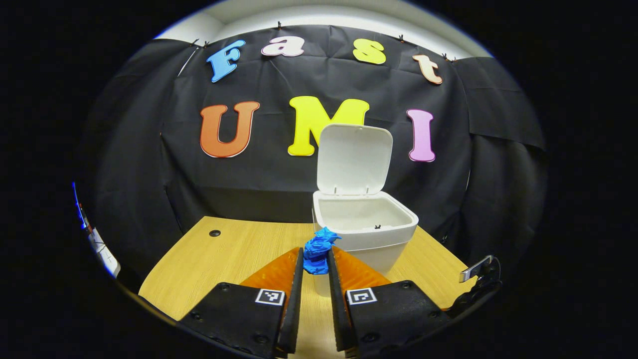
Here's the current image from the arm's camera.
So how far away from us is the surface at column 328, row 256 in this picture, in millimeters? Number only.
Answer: 132
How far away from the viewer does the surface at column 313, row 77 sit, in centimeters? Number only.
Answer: 56.4
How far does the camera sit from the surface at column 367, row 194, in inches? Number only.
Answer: 16.5
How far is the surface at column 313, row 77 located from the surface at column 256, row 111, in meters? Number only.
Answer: 0.305
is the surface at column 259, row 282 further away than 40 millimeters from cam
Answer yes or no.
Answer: Yes
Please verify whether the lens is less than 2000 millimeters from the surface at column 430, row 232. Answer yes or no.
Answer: Yes
